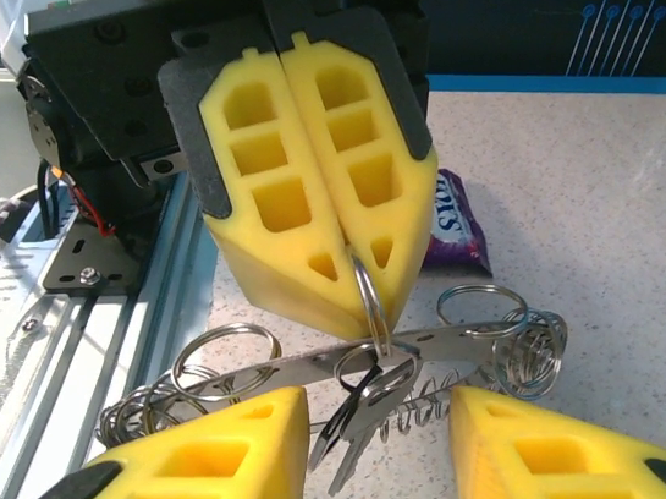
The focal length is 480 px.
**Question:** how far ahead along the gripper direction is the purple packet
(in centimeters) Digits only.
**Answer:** 28.2

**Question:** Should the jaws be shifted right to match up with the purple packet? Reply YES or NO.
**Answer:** YES

